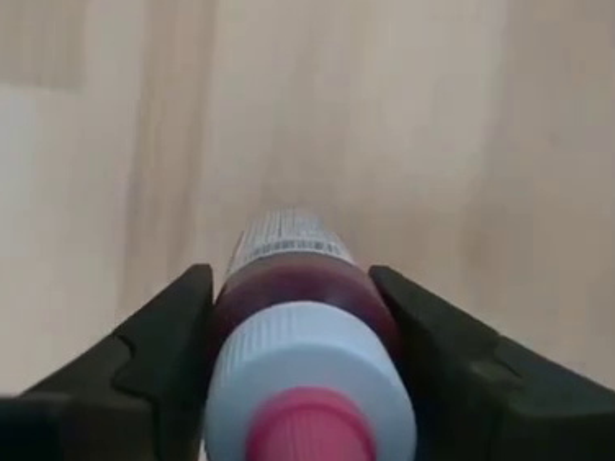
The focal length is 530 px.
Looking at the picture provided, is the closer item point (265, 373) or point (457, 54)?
point (265, 373)

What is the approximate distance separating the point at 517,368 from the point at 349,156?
115 millimetres

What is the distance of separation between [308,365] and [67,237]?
14.9cm

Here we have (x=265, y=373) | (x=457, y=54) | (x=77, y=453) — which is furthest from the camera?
(x=457, y=54)

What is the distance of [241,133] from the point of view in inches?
7.02

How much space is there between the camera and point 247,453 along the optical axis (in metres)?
0.067

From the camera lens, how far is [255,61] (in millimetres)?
174

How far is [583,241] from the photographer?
0.177 metres

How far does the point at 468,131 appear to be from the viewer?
0.571 ft

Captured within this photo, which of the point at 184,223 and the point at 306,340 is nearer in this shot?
the point at 306,340

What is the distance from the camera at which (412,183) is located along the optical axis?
17.7cm

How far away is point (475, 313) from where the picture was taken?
18.2cm

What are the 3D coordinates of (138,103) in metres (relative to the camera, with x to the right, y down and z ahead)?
(-0.059, -0.044, 0.179)

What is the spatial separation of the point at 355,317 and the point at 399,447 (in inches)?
0.72

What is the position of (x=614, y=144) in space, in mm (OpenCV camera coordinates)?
(92, -26, 172)

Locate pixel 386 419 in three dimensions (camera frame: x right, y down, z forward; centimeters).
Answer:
(1.0, 2.4, 6.9)

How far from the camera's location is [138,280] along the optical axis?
188 millimetres

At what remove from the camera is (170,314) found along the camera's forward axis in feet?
0.263

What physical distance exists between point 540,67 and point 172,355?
0.492ft

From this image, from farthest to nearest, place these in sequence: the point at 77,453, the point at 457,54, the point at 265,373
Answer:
the point at 457,54, the point at 265,373, the point at 77,453

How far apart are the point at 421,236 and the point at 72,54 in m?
0.135

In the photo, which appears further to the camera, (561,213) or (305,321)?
(561,213)
